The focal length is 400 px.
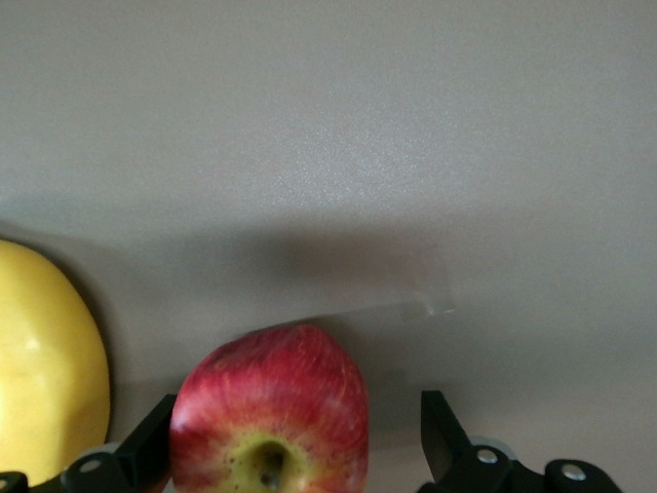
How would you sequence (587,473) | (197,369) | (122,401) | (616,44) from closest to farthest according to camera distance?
(587,473) < (197,369) < (616,44) < (122,401)

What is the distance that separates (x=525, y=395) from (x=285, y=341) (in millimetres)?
112

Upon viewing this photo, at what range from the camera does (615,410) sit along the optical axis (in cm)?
17.5

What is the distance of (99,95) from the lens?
0.164 metres

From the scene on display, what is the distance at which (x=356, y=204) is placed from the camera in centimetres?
16.7

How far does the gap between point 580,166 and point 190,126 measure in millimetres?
162

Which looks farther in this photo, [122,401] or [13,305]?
[122,401]

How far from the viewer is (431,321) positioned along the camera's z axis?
172 mm

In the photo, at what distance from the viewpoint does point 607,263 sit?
167 mm

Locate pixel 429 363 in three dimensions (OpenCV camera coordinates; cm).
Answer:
(4.3, 4.9, 17.4)

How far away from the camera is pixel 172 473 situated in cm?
12.4

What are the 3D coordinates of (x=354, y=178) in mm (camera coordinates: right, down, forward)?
(10, -30, 166)

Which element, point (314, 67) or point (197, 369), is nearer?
point (197, 369)

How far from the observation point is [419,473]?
0.593 ft

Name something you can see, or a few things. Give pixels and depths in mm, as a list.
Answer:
- banana (46, 361): 151 mm
- apple (269, 411): 120 mm

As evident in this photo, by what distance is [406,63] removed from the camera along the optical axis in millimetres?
160

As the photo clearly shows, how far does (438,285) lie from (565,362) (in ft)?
0.216

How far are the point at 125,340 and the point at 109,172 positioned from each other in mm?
74
